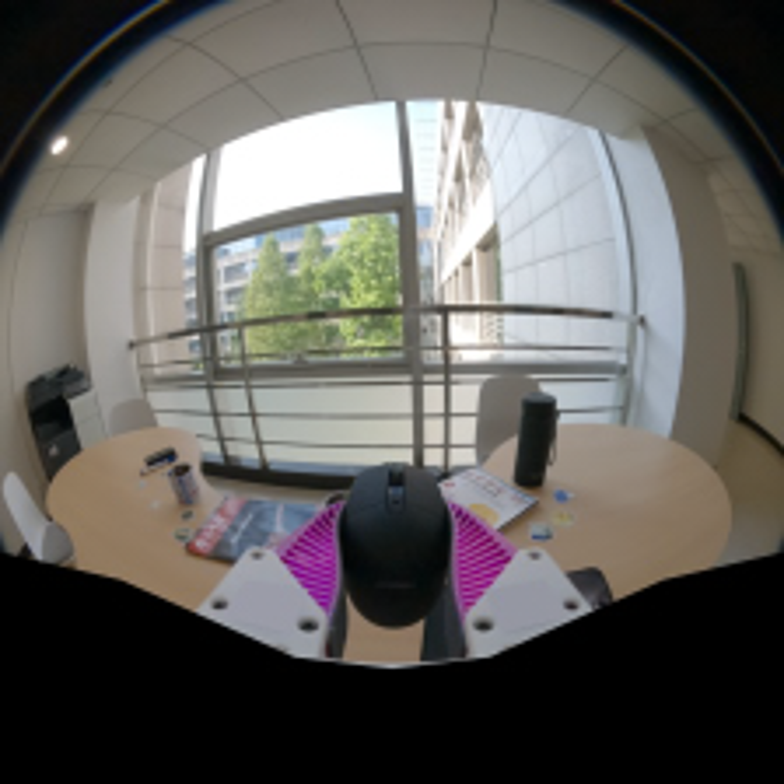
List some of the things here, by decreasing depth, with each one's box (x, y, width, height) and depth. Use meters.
white chair: [476, 374, 63, 92], 1.346 m
black cylindrical speaker: [514, 392, 42, 94], 0.609 m
magazine: [441, 469, 98, 59], 0.588 m
patterned cup: [168, 462, 32, 42], 0.569 m
magazine: [186, 497, 132, 63], 0.547 m

